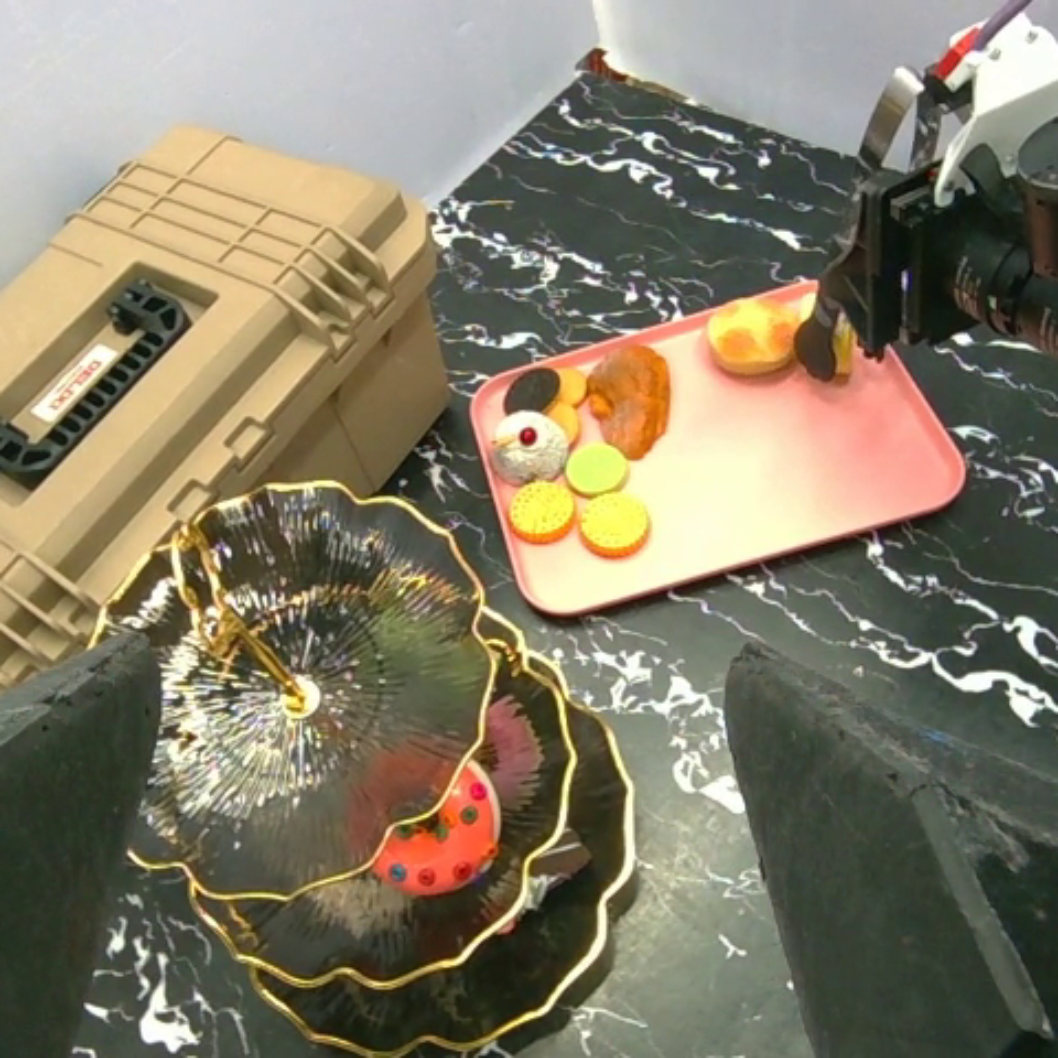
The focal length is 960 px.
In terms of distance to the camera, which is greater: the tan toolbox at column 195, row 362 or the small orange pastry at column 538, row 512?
The small orange pastry.
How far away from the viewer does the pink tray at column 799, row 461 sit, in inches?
Approximately 26.2 inches.
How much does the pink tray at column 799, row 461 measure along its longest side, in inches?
Approximately 12.2 inches.
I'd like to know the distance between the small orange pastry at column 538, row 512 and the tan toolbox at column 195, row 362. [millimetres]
Approximately 261 millimetres.
